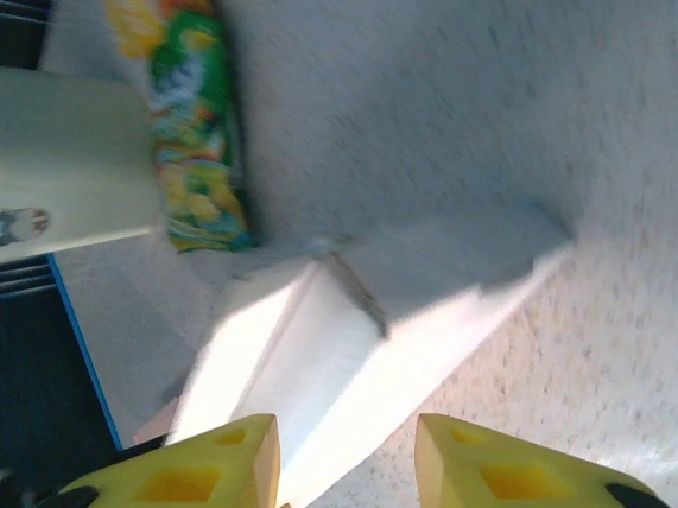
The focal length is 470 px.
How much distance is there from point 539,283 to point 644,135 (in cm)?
7.0

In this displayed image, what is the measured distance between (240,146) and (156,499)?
30.2 centimetres

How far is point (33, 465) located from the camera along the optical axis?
2.142 ft

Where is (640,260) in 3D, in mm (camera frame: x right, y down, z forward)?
(119, 3, 181)

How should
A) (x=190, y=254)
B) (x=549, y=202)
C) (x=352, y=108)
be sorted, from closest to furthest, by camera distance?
(x=549, y=202) < (x=352, y=108) < (x=190, y=254)

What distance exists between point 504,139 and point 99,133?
32.6 centimetres

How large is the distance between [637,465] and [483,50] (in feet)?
0.634

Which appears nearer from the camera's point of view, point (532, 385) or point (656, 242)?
point (656, 242)

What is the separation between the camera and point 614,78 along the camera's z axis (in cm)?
17.7

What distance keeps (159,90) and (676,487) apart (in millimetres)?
390

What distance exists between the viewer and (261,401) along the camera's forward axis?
0.149m

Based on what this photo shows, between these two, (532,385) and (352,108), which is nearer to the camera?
(532,385)

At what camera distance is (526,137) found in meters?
0.203

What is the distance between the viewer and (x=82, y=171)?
36.3cm

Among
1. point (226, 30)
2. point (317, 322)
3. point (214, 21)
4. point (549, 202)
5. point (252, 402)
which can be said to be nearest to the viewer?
point (317, 322)

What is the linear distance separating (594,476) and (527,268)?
0.113 metres

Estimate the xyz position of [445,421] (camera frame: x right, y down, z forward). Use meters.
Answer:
(0.020, 0.031, 0.084)

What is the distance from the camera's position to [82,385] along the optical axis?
0.734 metres

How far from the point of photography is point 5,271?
73.2 cm

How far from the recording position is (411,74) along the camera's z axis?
0.237 meters

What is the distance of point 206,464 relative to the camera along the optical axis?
7.0cm

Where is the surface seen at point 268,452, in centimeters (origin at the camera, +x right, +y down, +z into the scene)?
(-1.3, 3.6, 8.3)

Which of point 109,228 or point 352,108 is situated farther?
point 109,228
